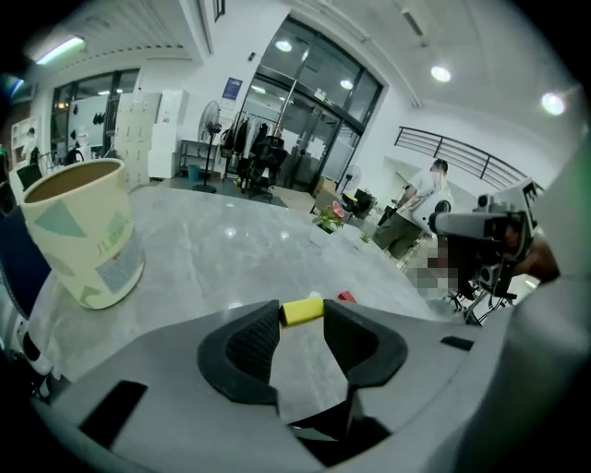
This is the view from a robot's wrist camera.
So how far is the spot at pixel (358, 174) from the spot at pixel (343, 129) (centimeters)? Roughly 147 centimeters.
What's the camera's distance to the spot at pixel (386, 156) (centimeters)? Roughly 427 centimeters.
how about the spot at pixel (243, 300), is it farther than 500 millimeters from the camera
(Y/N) N.
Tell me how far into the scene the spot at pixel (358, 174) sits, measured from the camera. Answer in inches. Roughly 158 inches.
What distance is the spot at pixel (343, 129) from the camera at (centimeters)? Roughly 357 centimeters.
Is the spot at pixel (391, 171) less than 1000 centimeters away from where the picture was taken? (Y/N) Y.
